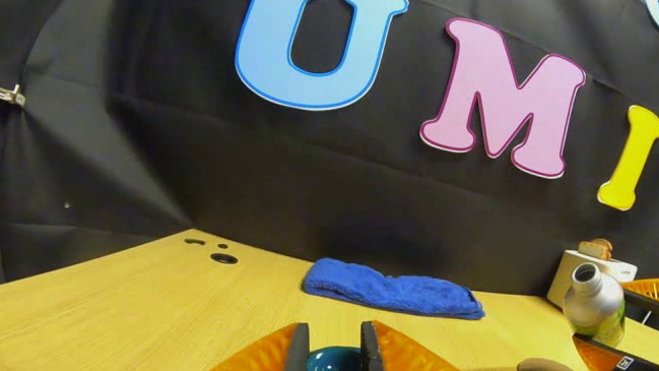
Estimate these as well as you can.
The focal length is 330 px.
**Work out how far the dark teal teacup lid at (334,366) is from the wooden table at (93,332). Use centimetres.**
27.4 centimetres or so.

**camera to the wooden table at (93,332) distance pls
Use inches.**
I'd say 8.6 inches.

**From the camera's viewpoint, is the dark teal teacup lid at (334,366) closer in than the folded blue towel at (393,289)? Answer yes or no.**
Yes

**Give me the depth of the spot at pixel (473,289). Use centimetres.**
I'd estimate 66.5 centimetres.

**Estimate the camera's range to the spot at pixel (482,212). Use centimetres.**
It's roughly 62.1 centimetres from the lens.

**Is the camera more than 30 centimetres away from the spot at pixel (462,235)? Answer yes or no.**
Yes

